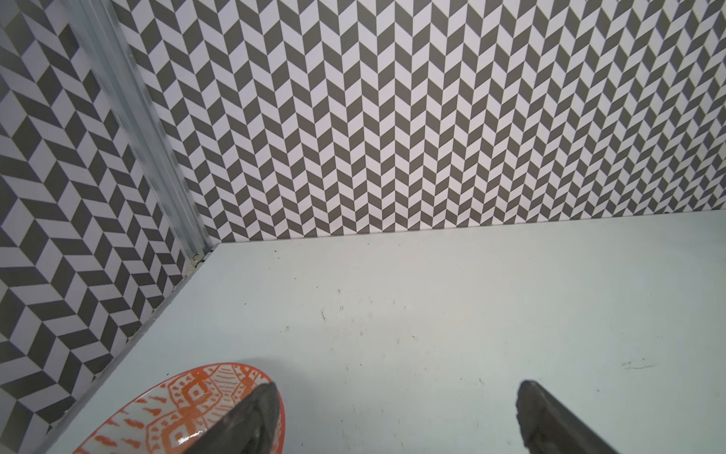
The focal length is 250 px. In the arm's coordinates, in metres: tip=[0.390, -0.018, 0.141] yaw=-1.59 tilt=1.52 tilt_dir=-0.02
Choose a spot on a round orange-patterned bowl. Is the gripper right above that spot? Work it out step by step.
Round orange-patterned bowl: pixel (185, 404)
Where the gripper would land: below the image
Gap right in the image ~ -0.167 m
Gap up in the image ~ 0.063 m
Image right, in the arm's axes = (cos(yaw), sin(yaw)) = (cos(-1.59), sin(-1.59)) = (-0.019, -1.000)
Image up, in the arm's axes = (-sin(yaw), cos(yaw)) = (1.000, -0.019)
Move = gap right * image right + gap up * image up = -0.167 * (-0.019, -1.000) + 0.063 * (1.000, -0.019) = (0.066, 0.166) m
New position = tip + move = (0.390, -0.018) + (0.066, 0.166) = (0.456, 0.148) m
Distance to move = sqrt(0.066**2 + 0.166**2) = 0.179 m
Lined up (within 0.02 m)? 0.179 >= 0.02, so no
